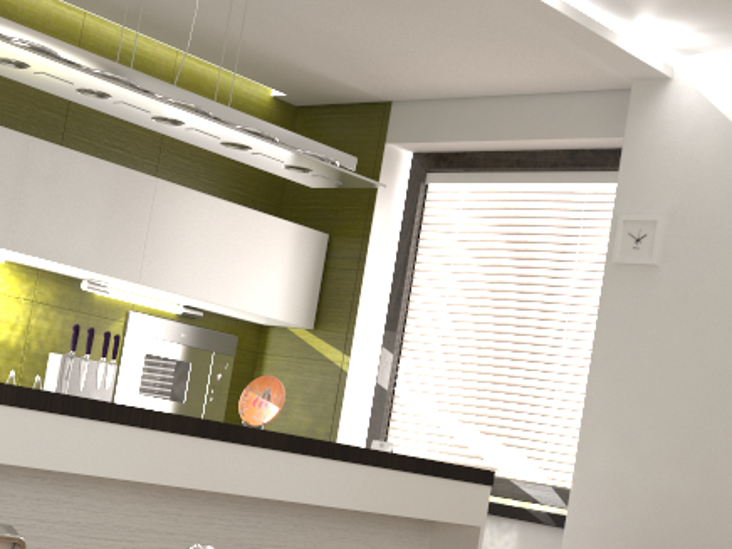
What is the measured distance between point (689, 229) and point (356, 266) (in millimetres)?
1627

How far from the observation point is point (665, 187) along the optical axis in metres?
5.55

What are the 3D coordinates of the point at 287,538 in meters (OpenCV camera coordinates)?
(-0.25, 0.83, 4.67)

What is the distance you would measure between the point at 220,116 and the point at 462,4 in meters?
1.08

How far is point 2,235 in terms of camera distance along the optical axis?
532cm

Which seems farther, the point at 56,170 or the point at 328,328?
the point at 328,328

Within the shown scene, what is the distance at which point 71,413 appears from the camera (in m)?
3.72

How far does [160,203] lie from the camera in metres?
5.90

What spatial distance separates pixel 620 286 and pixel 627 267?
0.24ft

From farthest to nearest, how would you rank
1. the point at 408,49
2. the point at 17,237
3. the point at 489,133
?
the point at 489,133
the point at 408,49
the point at 17,237

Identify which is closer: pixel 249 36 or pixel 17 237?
pixel 17 237

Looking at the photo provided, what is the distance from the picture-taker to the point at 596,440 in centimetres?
552

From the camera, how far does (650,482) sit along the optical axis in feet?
17.5

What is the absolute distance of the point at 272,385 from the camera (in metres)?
4.98

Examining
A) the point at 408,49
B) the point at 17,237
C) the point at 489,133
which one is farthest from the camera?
the point at 489,133

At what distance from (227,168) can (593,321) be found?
1.78 meters

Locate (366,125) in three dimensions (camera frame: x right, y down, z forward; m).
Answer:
(0.00, -0.66, 6.69)

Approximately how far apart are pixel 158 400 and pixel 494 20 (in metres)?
2.24

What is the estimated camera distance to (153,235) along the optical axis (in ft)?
19.3

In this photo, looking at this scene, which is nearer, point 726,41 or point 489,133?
point 726,41

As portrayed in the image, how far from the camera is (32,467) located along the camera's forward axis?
3.64m

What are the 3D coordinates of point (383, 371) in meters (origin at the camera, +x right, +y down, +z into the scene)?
(0.07, 0.43, 6.55)

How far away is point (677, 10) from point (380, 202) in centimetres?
184
